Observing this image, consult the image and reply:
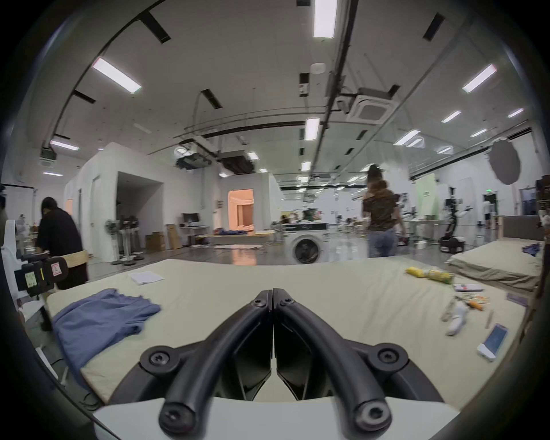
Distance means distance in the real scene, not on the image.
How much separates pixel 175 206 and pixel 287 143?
6.667 meters

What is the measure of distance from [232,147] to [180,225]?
202.84 inches

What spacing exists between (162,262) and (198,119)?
681.5 cm

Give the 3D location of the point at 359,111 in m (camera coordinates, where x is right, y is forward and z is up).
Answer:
(1.921, 2.843, 2.466)

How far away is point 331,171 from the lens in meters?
8.784

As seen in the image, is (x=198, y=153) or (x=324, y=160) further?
(x=324, y=160)

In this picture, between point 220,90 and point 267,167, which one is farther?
point 267,167

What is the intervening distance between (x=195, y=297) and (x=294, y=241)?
1.588 m

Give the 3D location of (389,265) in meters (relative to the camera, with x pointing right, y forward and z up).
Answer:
(0.735, 0.856, -0.289)

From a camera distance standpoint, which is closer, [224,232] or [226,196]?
[224,232]

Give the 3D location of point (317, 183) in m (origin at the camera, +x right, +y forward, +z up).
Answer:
(2.285, 8.500, 2.000)

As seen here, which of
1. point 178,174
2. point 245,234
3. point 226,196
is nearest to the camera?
point 245,234

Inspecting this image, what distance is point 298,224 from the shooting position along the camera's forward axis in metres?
2.072

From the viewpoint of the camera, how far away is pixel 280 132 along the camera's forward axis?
23.851 ft

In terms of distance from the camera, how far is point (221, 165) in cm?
679.0

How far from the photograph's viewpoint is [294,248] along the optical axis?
2092 millimetres

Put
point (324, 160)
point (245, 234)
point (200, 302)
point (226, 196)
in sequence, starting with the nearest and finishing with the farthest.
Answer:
point (200, 302)
point (245, 234)
point (226, 196)
point (324, 160)

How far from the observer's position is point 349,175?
8.411m

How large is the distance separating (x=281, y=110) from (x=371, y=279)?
6.695m

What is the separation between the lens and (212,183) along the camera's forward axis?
21.394 ft

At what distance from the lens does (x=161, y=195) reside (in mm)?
4646

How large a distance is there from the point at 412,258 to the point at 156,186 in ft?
24.990

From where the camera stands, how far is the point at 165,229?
4.699 metres
